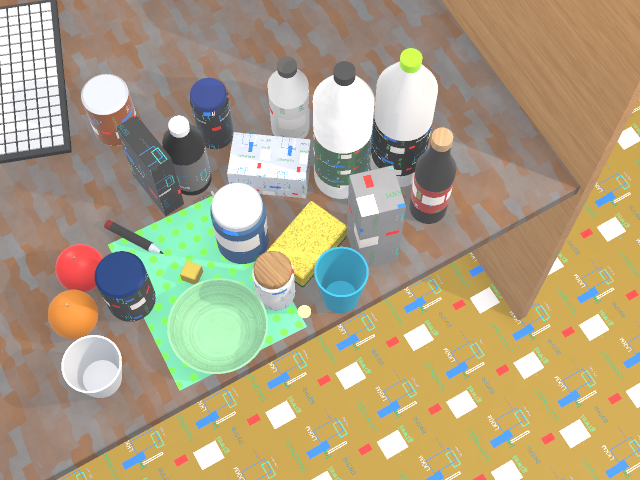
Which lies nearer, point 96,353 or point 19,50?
point 96,353

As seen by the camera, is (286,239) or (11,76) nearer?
(286,239)

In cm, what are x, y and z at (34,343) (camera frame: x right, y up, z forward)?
(-43.3, -15.7, 162.5)

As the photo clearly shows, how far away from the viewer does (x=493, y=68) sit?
1.811 m

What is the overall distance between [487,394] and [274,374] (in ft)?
1.472

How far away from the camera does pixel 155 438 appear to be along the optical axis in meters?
2.209

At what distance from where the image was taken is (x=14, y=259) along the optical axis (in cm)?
168.0

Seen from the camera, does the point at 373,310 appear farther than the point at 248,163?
Yes

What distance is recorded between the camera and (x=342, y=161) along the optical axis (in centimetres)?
160.0

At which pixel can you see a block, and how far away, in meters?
[191, 272], 1.642 meters

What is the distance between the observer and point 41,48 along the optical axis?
1814 mm

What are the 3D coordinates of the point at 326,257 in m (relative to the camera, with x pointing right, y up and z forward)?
(0.010, -0.026, 1.580)

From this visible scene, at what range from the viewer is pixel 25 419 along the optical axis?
5.180 ft

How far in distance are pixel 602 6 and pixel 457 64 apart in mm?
428

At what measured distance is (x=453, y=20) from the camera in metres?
1.853

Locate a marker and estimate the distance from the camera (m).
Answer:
(131, 236), 1.677 m

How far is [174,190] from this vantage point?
165.8cm

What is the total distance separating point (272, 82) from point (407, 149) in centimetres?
23.1

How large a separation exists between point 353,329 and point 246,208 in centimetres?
79.7
